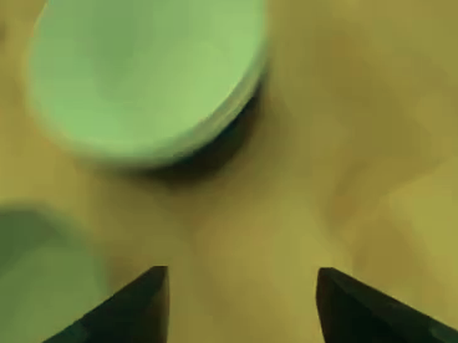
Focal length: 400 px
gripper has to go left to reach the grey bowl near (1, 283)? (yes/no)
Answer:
Yes.
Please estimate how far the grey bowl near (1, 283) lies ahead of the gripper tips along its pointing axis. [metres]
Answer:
Around 0.170 metres.
